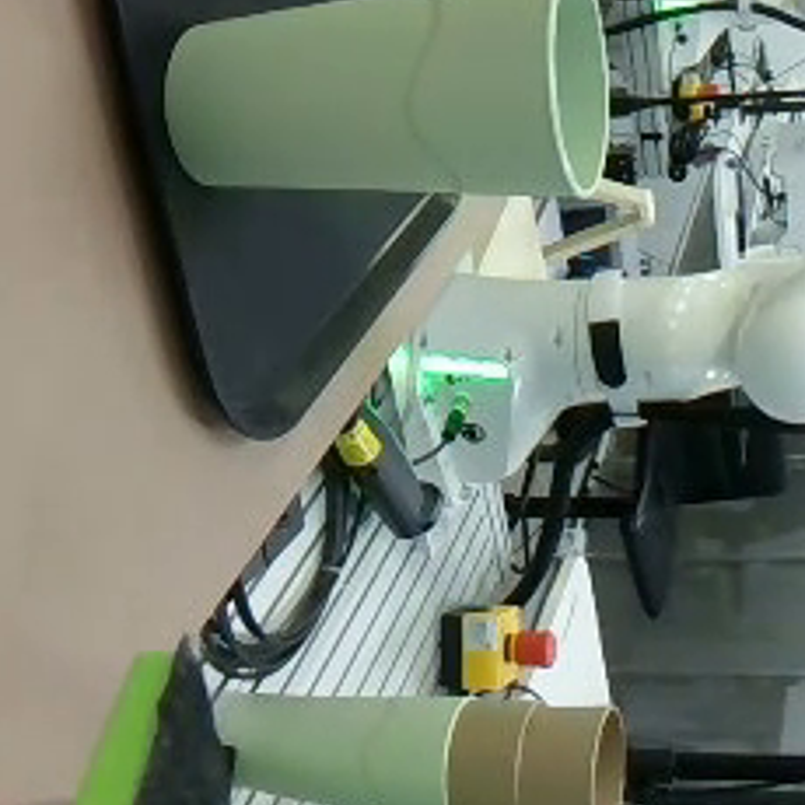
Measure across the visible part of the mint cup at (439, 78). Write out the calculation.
Actual size ≈ 16.6 cm
Edge pixels: (166, 78), (607, 78)
Apparent size = 607 − 166 = 441 px
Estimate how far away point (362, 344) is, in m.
0.645
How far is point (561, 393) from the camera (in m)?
1.080
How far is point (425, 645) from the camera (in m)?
1.108
